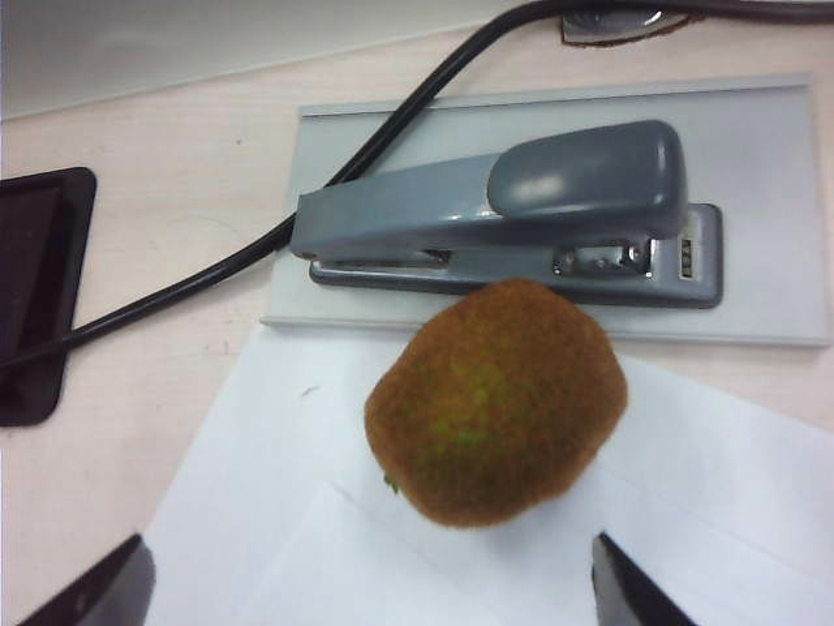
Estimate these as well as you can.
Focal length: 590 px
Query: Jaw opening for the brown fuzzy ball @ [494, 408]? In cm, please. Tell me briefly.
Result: 6.4 cm, roughly.
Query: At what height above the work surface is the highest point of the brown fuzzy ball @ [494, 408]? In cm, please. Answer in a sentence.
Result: It reaches 5.3 cm.
